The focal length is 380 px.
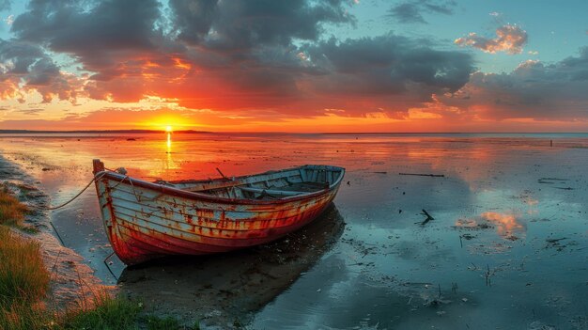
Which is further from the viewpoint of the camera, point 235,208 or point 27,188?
point 27,188

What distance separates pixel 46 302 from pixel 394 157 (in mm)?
39981

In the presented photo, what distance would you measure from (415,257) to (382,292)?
2879 millimetres

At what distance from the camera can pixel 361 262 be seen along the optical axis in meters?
10.5

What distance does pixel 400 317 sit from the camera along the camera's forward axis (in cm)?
743

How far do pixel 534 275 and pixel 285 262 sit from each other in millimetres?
6231

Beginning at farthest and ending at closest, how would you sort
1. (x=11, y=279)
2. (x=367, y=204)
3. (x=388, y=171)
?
(x=388, y=171) → (x=367, y=204) → (x=11, y=279)

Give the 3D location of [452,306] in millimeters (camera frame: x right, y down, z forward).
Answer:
(3233, 2878, 7840)

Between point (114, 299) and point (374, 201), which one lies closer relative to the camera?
point (114, 299)

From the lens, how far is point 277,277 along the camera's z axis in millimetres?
9523

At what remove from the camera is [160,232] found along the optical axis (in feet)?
30.9

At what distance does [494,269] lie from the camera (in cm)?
979

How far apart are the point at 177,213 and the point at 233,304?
8.77ft

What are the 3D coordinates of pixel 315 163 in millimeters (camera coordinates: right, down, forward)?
(2008, -179, 36469)

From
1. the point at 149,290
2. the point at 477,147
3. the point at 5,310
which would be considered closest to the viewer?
the point at 5,310

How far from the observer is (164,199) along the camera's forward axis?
30.2 feet

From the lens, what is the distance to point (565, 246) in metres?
11.4

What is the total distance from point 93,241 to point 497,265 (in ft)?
38.8

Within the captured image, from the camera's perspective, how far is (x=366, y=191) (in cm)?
2159

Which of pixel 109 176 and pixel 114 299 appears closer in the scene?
pixel 114 299

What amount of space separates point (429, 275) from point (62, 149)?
64386mm

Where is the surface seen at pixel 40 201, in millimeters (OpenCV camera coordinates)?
(-11843, 1714, 17953)

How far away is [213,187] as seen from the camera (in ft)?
43.9
